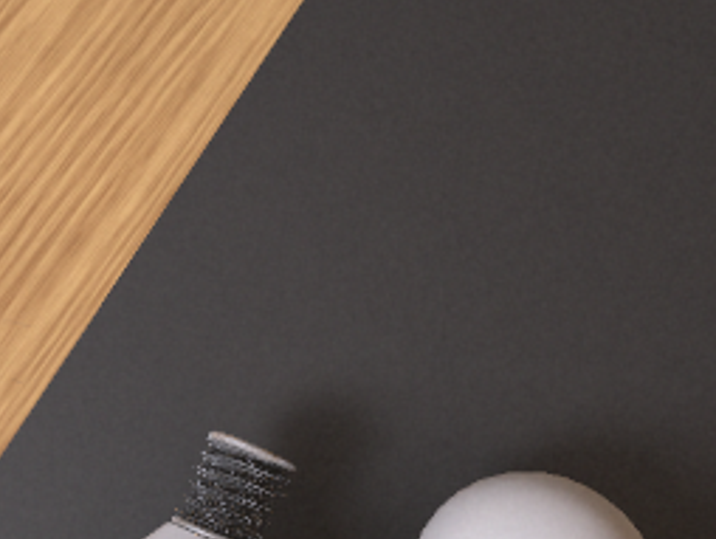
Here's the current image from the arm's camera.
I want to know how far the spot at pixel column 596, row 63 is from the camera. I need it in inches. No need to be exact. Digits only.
8
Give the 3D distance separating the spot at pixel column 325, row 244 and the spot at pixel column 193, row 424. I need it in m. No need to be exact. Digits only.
0.05
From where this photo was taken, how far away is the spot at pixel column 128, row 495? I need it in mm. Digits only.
173
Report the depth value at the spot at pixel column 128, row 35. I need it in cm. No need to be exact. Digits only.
20
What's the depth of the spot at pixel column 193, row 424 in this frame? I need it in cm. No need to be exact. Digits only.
18
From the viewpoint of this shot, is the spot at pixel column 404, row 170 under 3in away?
No.
